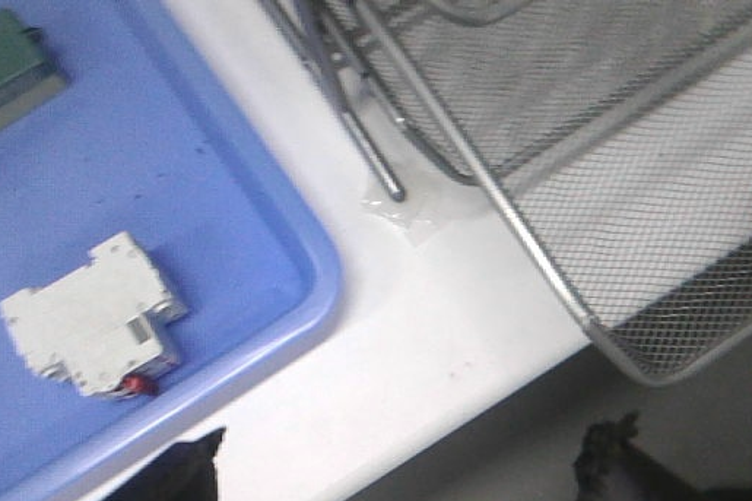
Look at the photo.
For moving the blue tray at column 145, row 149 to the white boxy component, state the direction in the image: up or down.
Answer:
down
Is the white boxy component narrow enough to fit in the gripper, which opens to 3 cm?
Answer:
no
